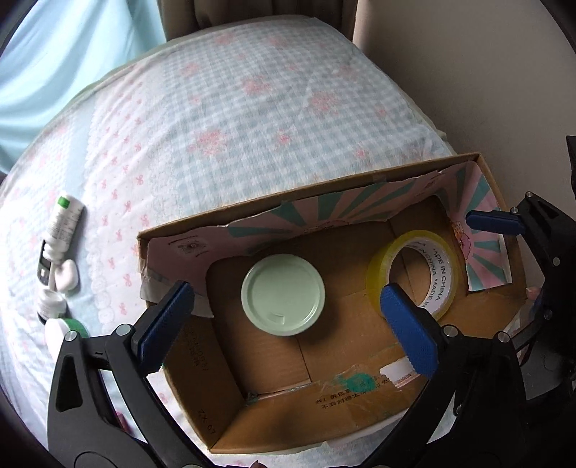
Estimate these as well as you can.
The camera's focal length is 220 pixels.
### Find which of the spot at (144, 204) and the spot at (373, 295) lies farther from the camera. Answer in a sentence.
The spot at (144, 204) is farther.

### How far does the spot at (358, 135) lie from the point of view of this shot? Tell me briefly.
About 10.7 in.

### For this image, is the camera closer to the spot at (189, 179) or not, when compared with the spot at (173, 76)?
yes

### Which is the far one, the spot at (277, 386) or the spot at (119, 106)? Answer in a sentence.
I'd go with the spot at (119, 106).

